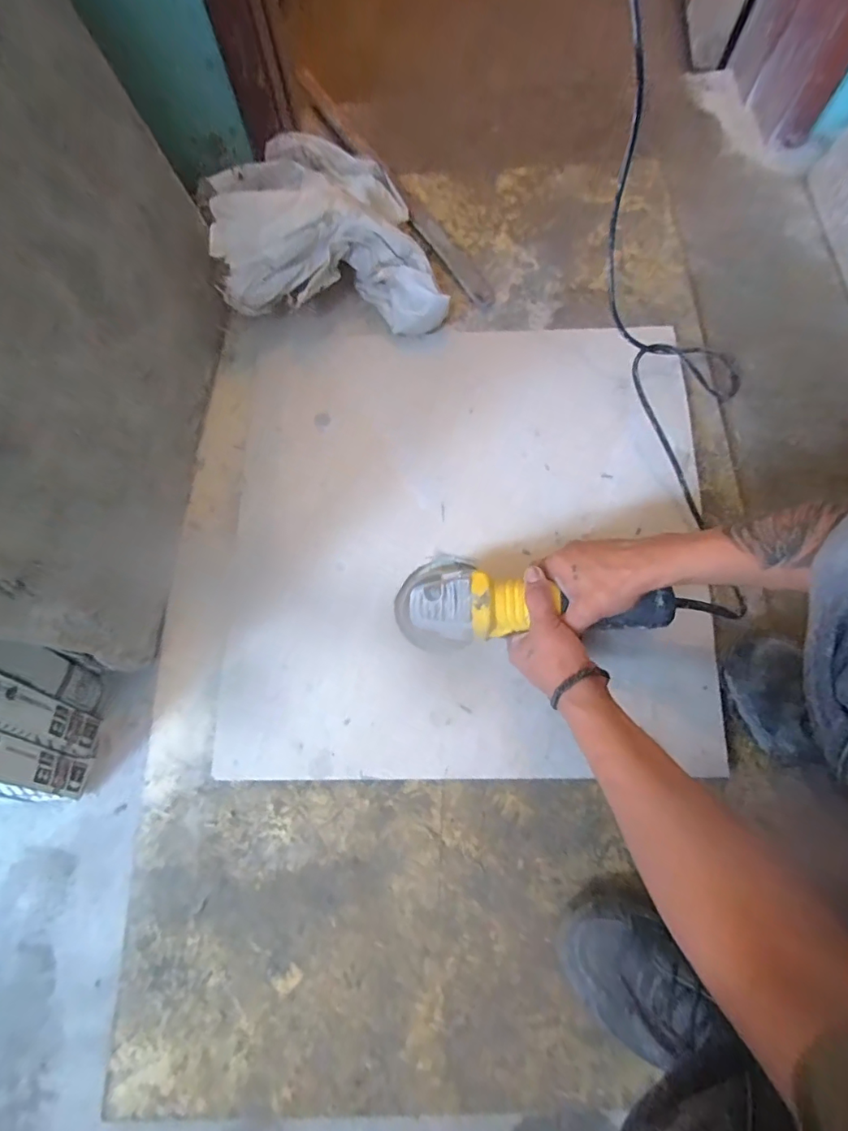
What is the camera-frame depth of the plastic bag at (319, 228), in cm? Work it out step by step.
Edge pixels: (209, 251), (425, 253)
Physical size parallel to the image plane ≈ 30.3 cm
Size in pixels = √((425 - 209)² + (253 - 251)²) = 216 px
Focal length ≈ 490 px
Depth = focal length × physical size / size in pixels = 490 × 30.3 / 216 = 68.7 cm
